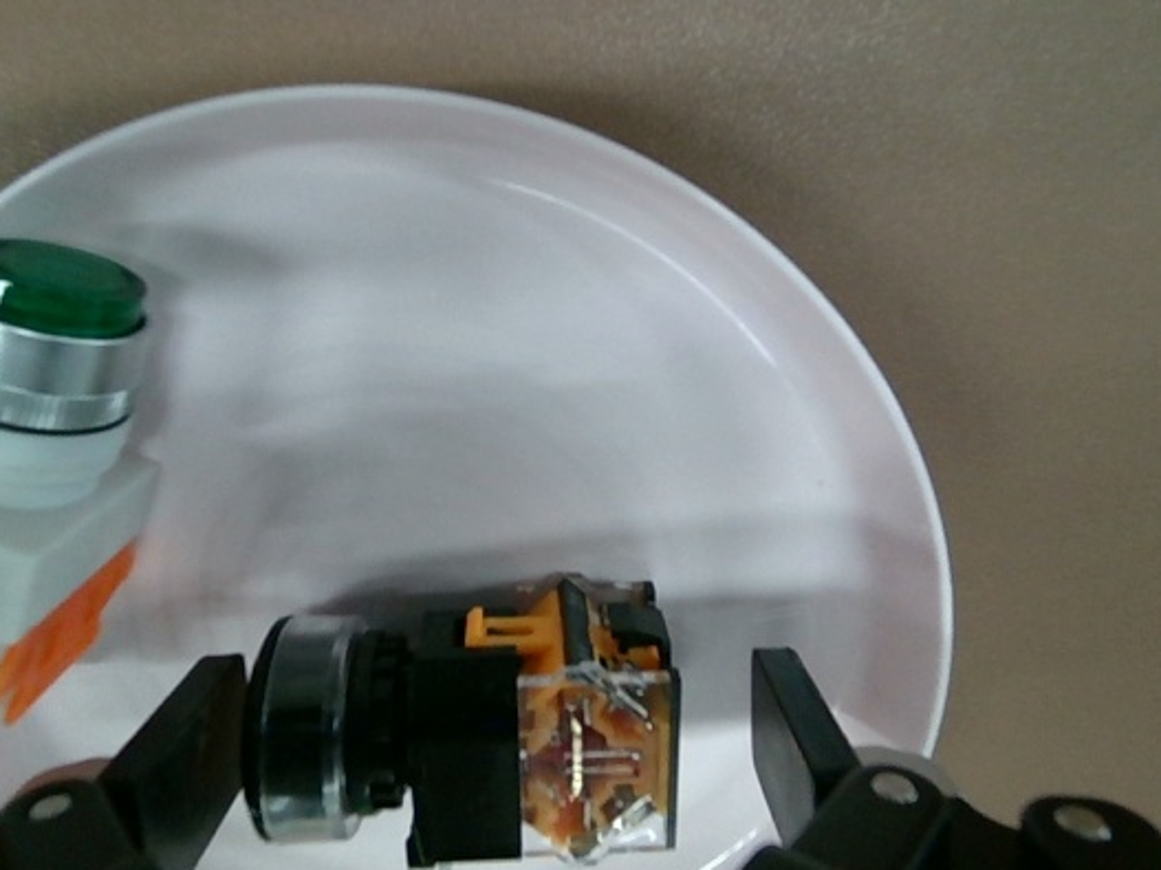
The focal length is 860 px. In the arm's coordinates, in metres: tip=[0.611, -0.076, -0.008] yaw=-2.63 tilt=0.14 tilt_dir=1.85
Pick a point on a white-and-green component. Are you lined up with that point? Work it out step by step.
White-and-green component: pixel (12, 485)
Where the gripper would land: (499, 666)
Offset right in the picture ≈ -0.064 m
Offset up in the picture ≈ 0.051 m
Picture right, in the arm's axes = (cos(yaw), sin(yaw)) = (cos(-2.63), sin(-2.63)) = (-0.872, -0.490)
Picture up, in the arm's axes = (-sin(yaw), cos(yaw)) = (0.490, -0.872)
Move = offset right × picture right + offset up × picture up = -0.064 × (-0.872, -0.490) + 0.051 × (0.490, -0.872) = (0.081, -0.013) m
Target = tip + move = (0.611, -0.076) + (0.081, -0.013) = (0.692, -0.089) m
Length of the move = √(0.081² + (-0.013)²) = 0.082 m
Lined up (within 0.02 m)? 0.082 ≥ 0.02, so no
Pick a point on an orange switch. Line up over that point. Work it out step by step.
Orange switch: pixel (474, 749)
Where the gripper would land: (499, 666)
Offset right in the picture ≈ -0.001 m
Offset up in the picture ≈ 0.007 m (measured in the arm's xy plane; from this camera angle, the point appears below the landing spot)
Picture right, in the arm's axes = (cos(yaw), sin(yaw)) = (cos(-2.63), sin(-2.63)) = (-0.872, -0.490)
Picture up, in the arm's axes = (-sin(yaw), cos(yaw)) = (0.490, -0.872)
Move = offset right × picture right + offset up × picture up = -0.001 × (-0.872, -0.490) + 0.007 × (0.490, -0.872) = (0.004, -0.006) m
Target = tip + move = (0.611, -0.076) + (0.004, -0.006) = (0.615, -0.082) m
Length of the move = √(0.004² + (-0.006)²) = 0.007 m
Lined up to begin with (within 0.02 m)? 0.007 < 0.02, so yes
